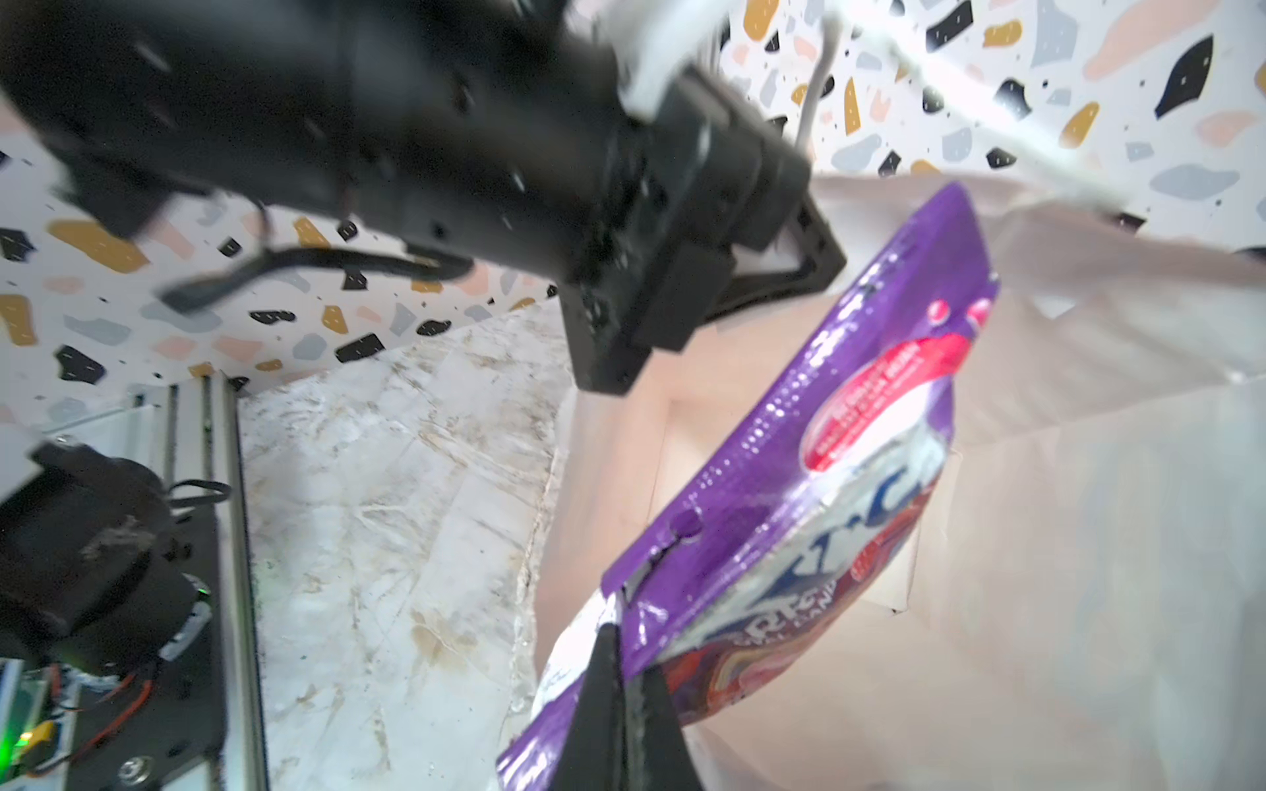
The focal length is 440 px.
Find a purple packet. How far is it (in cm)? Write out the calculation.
Position in the image: (793, 517)
Opposite edges: (705, 464), (859, 595)
Size in pixels = √((859 - 705)² + (595 - 464)²) = 202 px
Real size ≈ 3.8 cm
Distance from the camera = focal length × real size / size in pixels = 440 × 3.8 / 202 = 8.3 cm
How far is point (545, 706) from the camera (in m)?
0.093
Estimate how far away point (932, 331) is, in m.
0.074
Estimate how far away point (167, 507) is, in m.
0.279
